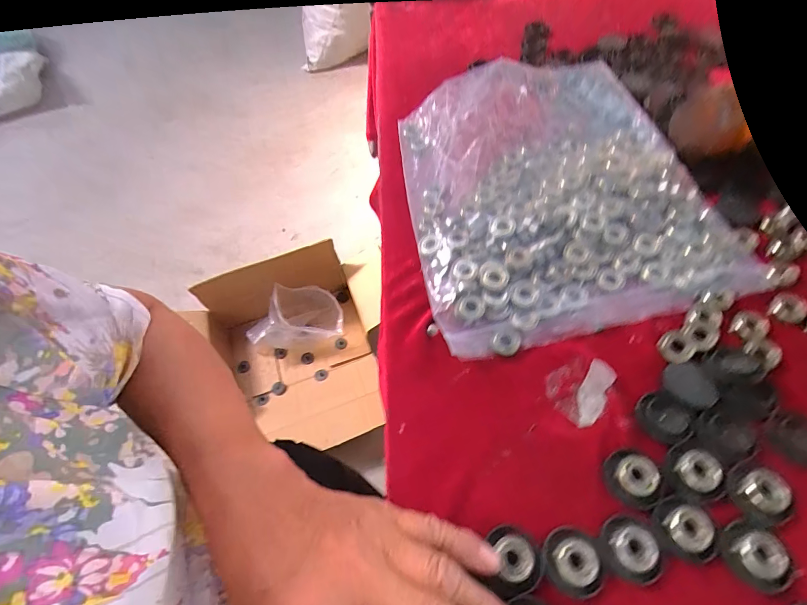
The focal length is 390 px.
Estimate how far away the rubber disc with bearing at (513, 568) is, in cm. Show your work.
Endpoints: (509, 525), (509, 601)
Physical size ≈ 4.3 cm
Size in the image = 601 − 525 = 76 px
Depth = focal length × physical size / size in the image = 390 × 4.3 / 76 = 22.1 cm
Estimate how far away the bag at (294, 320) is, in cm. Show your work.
Endpoints: (247, 331), (343, 331)
Physical size ≈ 25.8 cm
Size in the image = 343 − 247 = 96 px
Depth = focal length × physical size / size in the image = 390 × 25.8 / 96 = 104.8 cm
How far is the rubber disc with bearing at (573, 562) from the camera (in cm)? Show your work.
Endpoints: (574, 528), (574, 598)
Physical size ≈ 3.9 cm
Size in the image = 598 − 528 = 70 px
Depth = focal length × physical size / size in the image = 390 × 3.9 / 70 = 21.7 cm
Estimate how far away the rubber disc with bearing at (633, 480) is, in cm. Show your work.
Endpoints: (603, 479), (664, 479)
Physical size ≈ 3.7 cm
Size in the image = 664 − 603 = 61 px
Depth = focal length × physical size / size in the image = 390 × 3.7 / 61 = 23.7 cm
